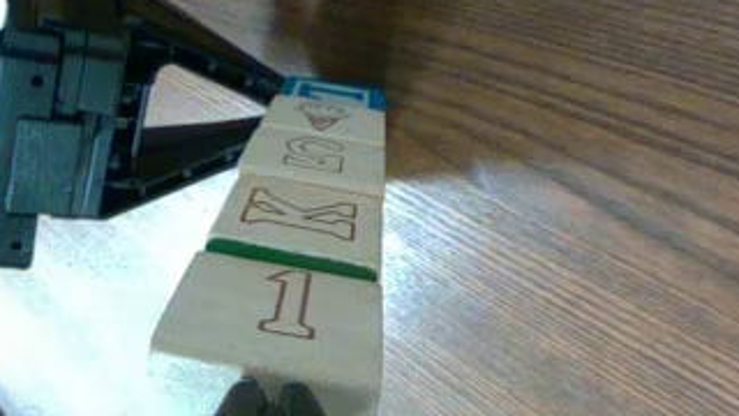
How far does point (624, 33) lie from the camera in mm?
183

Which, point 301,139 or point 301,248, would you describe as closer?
point 301,248

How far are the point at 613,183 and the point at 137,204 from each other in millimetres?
132

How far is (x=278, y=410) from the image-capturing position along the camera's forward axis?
0.094 m

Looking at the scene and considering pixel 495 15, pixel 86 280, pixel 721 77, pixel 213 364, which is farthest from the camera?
pixel 86 280

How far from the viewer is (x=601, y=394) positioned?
8.08 inches

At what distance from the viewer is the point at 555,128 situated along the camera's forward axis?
19.9 cm

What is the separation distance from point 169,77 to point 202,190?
50 millimetres

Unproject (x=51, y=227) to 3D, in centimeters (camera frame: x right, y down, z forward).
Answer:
(-17.7, 1.2, 40.1)

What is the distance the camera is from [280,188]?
15.1 cm

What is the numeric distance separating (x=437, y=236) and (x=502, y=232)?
2.2 centimetres

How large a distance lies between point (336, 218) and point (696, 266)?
0.091 metres

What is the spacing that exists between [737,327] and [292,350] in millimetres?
122

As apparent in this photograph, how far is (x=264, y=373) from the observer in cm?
9.5

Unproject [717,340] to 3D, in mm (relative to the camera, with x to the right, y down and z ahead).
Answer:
(78, 30, 184)

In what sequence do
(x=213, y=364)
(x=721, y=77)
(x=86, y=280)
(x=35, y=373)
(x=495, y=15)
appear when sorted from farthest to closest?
(x=35, y=373), (x=86, y=280), (x=495, y=15), (x=721, y=77), (x=213, y=364)

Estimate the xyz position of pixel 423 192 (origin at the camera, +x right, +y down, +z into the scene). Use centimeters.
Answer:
(1.5, -0.5, 23.0)

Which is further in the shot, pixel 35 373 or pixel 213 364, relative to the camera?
pixel 35 373

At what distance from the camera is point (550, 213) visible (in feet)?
0.671

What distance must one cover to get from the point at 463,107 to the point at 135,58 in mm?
92

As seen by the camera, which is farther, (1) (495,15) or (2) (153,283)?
(2) (153,283)

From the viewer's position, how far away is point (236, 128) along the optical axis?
0.784ft

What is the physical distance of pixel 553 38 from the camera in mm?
194
